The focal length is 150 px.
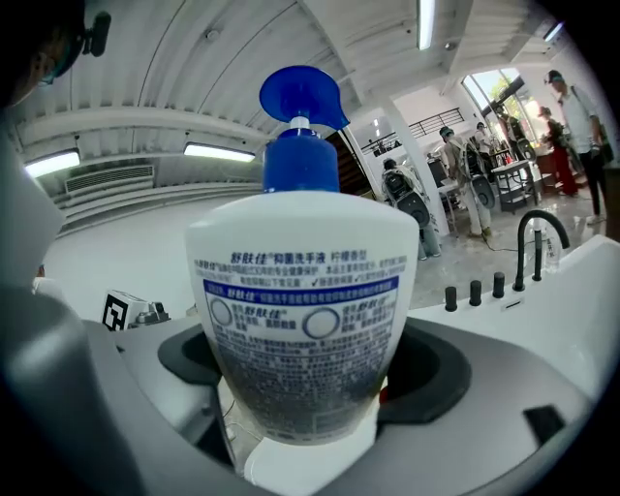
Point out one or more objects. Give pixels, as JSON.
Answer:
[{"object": "bottle", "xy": [301, 321]}]

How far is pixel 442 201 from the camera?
6.439 feet

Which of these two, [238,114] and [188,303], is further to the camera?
[188,303]

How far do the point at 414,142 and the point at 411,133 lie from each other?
187 mm

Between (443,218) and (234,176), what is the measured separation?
4.308 meters

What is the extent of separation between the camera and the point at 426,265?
1616mm

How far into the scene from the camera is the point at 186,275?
81.85 inches

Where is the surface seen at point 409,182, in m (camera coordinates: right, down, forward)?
(1.238, -0.764, 1.516)

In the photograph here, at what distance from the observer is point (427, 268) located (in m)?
1.550

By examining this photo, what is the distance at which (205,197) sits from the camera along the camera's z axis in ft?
8.510

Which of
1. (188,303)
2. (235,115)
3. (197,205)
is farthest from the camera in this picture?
(197,205)

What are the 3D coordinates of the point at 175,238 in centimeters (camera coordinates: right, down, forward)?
(-232.6, -10.6, 206.3)

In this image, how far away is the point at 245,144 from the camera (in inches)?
89.29

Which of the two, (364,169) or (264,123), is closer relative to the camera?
(264,123)

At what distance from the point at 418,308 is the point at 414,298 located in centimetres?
15.4

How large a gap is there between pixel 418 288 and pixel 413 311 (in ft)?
3.831

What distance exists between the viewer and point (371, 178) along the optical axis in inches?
106.07

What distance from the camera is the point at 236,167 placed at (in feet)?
9.242
